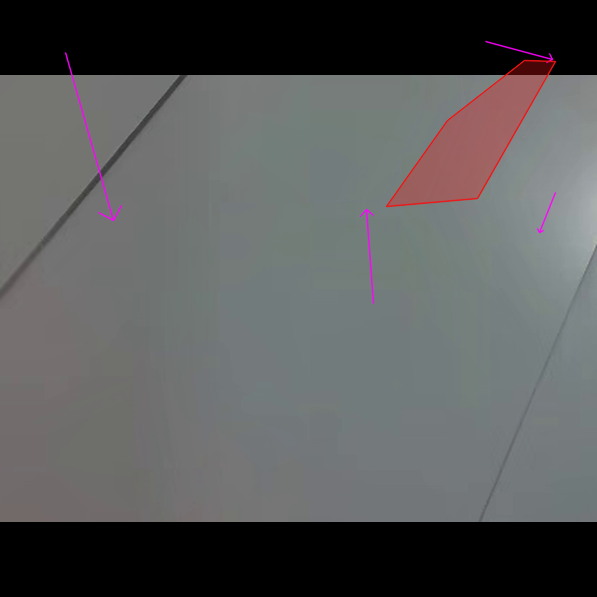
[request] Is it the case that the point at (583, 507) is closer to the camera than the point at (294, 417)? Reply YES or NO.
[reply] NO
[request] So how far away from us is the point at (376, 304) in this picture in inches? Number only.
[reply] 24.7
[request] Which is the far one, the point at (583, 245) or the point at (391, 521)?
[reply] point at (583, 245)
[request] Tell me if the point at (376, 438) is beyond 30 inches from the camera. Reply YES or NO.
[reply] NO
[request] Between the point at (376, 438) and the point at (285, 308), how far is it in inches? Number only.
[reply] 4.8
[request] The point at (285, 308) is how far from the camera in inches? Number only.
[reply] 22.7
